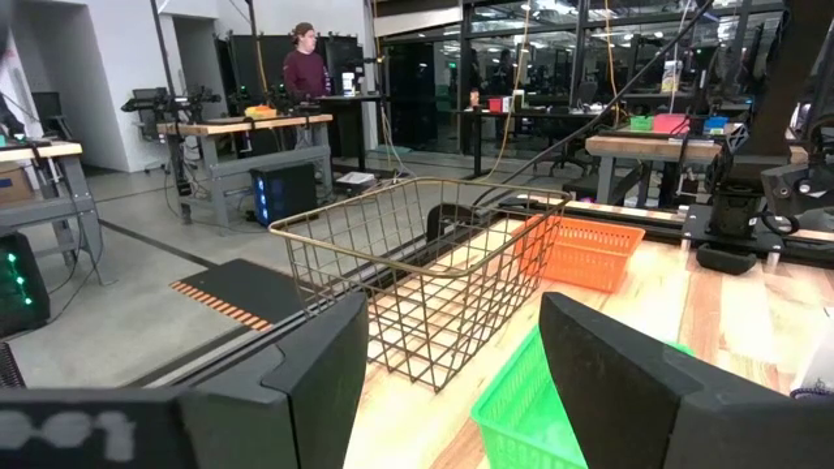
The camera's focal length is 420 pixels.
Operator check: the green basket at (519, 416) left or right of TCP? right
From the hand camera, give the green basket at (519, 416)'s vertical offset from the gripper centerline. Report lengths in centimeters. 18 down
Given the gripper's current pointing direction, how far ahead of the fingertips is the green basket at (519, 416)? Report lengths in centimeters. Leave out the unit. 15
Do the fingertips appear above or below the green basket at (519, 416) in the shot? above
